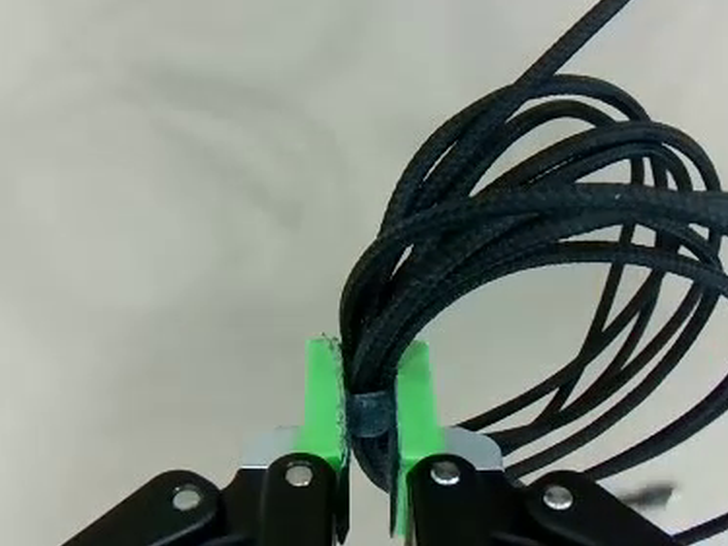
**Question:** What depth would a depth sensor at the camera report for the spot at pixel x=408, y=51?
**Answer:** 27.0 cm

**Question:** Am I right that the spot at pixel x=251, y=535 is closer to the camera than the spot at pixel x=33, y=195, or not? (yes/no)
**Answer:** Yes

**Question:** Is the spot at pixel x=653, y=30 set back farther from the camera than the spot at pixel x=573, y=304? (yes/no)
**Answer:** No

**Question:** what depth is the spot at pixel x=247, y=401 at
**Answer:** 31.3 cm

